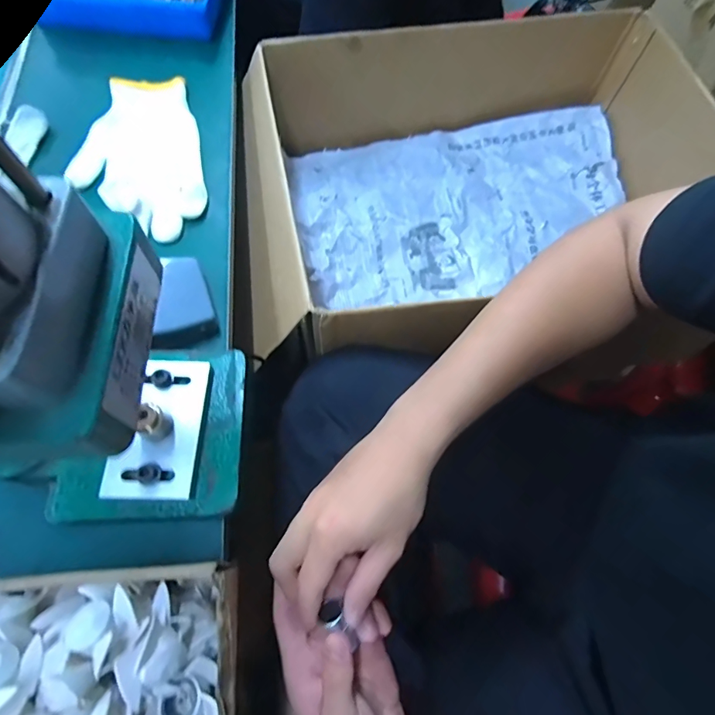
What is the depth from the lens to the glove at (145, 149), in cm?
46.7
